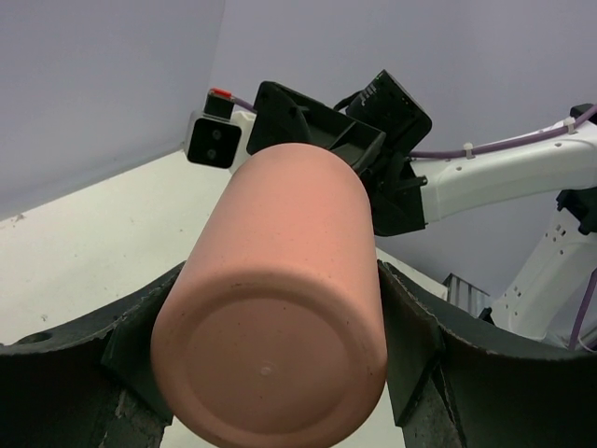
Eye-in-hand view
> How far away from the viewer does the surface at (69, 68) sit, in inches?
21.6
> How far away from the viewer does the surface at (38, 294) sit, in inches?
18.4
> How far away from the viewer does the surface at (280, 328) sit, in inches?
3.7
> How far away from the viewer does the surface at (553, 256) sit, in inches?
17.0
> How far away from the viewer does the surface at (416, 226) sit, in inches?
14.9
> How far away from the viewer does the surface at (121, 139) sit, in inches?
28.8
